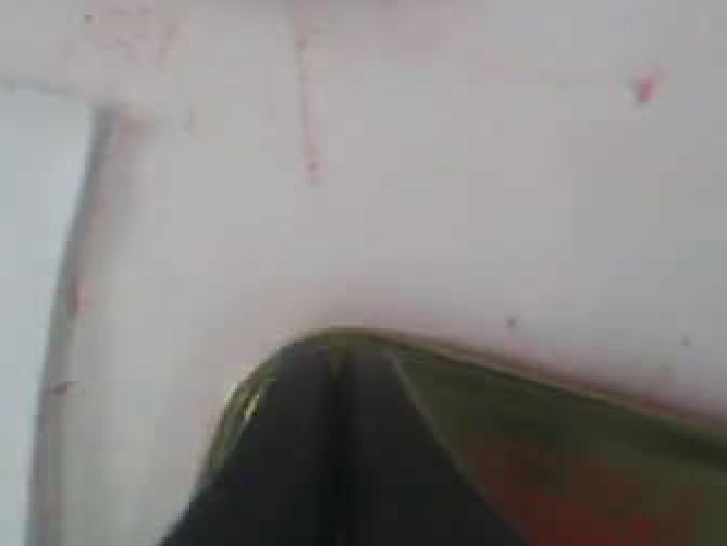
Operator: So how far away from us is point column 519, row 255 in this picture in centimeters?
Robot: 19.0
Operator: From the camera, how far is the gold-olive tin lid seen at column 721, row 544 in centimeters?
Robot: 18.8
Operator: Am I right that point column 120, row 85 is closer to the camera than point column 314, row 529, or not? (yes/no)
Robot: no
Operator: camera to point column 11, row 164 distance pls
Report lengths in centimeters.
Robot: 19.9
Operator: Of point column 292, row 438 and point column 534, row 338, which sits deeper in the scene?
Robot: point column 534, row 338
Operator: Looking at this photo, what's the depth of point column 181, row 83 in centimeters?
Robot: 19.2
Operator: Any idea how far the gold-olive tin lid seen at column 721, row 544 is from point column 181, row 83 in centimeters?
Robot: 12.3
